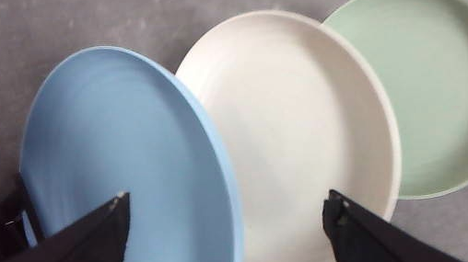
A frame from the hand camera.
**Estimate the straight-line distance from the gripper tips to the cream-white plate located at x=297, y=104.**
about 19.2 cm

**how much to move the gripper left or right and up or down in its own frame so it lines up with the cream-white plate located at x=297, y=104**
right: 5.1 cm, down: 2.6 cm

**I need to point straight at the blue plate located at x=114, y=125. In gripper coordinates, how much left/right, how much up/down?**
left: 7.7 cm, down: 3.0 cm

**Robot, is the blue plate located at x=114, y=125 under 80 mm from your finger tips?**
nope

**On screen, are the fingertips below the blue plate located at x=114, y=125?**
yep

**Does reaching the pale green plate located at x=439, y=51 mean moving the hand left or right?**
right

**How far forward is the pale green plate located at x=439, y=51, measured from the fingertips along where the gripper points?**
about 27.4 cm

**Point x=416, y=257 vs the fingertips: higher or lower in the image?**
lower

